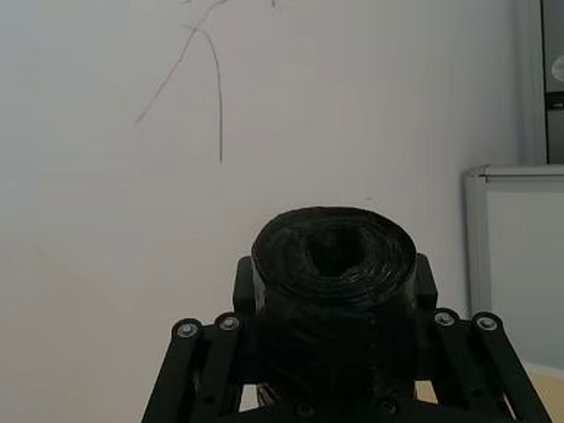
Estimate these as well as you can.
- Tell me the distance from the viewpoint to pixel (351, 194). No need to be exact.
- I'd estimate 56 centimetres.
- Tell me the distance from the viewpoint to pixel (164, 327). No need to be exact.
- I'd estimate 42 centimetres.
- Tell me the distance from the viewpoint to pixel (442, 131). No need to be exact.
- I'd estimate 68 centimetres.
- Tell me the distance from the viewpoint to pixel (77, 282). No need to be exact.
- I'd estimate 37 centimetres.
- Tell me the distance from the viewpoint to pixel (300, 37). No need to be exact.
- I'd estimate 48 centimetres.
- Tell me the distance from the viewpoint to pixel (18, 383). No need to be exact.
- I'd estimate 35 centimetres.
